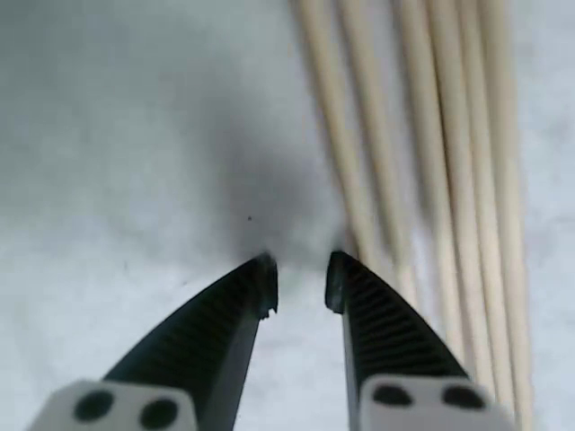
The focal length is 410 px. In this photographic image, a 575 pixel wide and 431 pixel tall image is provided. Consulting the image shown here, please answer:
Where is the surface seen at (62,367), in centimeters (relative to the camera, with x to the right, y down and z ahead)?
(-8.5, 6.1, 15.9)

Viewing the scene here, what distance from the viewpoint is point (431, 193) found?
0.449 feet

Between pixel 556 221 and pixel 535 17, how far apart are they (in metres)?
0.071

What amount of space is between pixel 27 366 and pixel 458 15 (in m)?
0.193

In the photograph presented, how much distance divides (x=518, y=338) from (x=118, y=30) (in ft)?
0.589

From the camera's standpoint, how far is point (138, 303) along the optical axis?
0.488 ft

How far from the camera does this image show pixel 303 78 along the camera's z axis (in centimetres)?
12.0

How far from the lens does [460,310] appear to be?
0.524 feet

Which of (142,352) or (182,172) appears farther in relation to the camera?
(182,172)

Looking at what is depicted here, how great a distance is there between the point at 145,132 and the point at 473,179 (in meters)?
0.106

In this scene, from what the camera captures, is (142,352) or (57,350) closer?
(142,352)

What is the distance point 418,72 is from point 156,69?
7.5cm

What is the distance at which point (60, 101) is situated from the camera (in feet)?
0.389

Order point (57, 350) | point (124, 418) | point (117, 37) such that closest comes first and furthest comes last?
point (124, 418) → point (117, 37) → point (57, 350)

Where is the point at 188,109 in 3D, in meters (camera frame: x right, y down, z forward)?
(-0.028, -0.030, 0.121)

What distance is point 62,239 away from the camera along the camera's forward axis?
13.6 centimetres

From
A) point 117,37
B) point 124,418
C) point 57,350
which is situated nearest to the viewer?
point 124,418

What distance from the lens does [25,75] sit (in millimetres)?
115

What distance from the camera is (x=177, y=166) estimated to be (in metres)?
0.128

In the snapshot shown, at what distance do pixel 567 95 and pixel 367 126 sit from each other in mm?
64

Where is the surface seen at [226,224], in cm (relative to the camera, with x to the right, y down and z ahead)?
(-1.9, 0.5, 13.8)

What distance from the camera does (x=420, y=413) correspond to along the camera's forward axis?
0.072 metres

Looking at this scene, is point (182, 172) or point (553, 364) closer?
point (182, 172)
